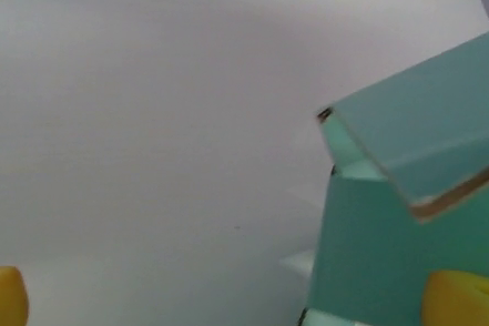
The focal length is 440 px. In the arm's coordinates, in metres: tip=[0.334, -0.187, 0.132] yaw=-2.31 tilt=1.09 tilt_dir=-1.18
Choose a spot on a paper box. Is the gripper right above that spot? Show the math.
Paper box: at (428, 141)
Going straight down, the gripper lands at: (52, 315)
Error right in the picture ≈ 0.015 m
Error up in the picture ≈ 0.025 m
Picture right, in the arm's axes = (cos(yaw), sin(yaw)) = (cos(-2.31), sin(-2.31)) = (-0.674, -0.739)
Picture up, in the arm's axes = (-sin(yaw), cos(yaw)) = (0.739, -0.674)
Move = error right * picture right + error up * picture up = 0.015 * (-0.674, -0.739) + 0.025 * (0.739, -0.674) = (0.008, -0.028) m
Goal = tip + move = (0.334, -0.187) + (0.008, -0.028) = (0.342, -0.215) m
Distance to move = sqrt(0.008^2 + (-0.028)^2) = 0.029 m
Lined up (within 0.02 m)? 0.029 >= 0.02, so no
